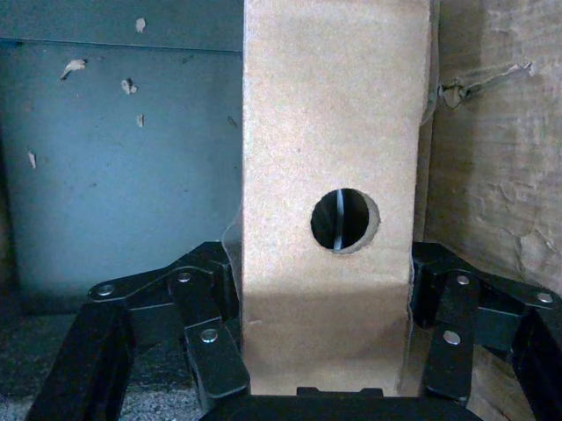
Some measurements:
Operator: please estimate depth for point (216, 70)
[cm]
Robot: 24.8cm.
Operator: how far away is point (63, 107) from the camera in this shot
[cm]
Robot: 24.4cm.
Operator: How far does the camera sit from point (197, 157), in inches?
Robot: 10.3in.
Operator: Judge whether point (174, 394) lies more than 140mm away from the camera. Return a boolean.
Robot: True
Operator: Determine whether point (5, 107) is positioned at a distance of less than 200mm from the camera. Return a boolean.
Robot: False
